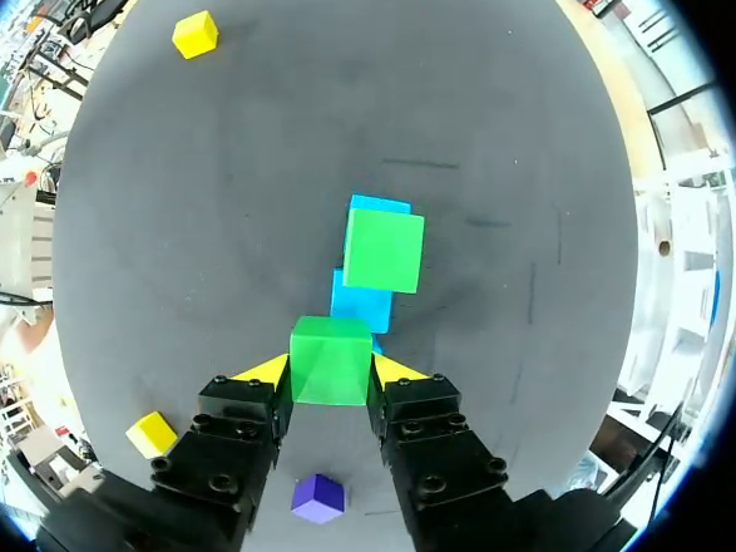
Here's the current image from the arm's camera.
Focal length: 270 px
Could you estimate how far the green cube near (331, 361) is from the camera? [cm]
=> 9.2
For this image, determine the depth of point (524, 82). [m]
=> 0.158
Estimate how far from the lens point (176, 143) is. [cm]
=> 13.7
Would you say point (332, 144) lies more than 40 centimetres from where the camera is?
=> no
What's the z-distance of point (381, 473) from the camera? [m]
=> 0.172
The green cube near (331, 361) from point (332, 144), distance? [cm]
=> 12.6
